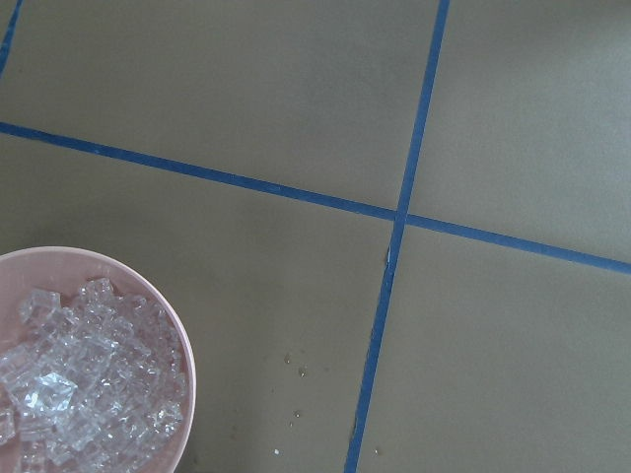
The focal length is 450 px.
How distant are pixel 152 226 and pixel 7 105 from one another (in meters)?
0.18

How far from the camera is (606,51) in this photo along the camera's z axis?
0.47 m

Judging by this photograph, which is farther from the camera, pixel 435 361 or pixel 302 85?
pixel 302 85

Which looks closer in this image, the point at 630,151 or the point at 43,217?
the point at 43,217

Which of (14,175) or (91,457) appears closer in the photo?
(91,457)

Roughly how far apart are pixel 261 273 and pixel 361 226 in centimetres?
10.3

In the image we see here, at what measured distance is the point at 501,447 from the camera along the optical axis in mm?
409

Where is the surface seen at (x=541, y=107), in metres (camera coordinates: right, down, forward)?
(0.226, -0.127, 0.455)

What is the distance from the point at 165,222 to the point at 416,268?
238mm

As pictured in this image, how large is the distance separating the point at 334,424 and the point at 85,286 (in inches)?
9.61

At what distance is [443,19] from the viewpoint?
18.17 inches

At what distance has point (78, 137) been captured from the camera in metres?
0.43

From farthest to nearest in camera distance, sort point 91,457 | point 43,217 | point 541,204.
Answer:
point 541,204
point 43,217
point 91,457

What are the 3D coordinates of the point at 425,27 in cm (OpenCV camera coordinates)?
(11.1, -21.0, 45.9)

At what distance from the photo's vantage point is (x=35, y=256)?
13.04 inches

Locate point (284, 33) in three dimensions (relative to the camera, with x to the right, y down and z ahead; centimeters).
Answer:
(-3.1, -19.9, 45.0)

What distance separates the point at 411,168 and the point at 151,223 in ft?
0.82

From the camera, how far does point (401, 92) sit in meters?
0.45

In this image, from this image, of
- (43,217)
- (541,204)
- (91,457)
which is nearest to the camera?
(91,457)

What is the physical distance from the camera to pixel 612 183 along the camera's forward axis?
1.471 feet

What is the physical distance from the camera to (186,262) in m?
0.42

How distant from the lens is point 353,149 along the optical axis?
17.27 inches

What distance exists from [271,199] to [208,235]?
6.7cm
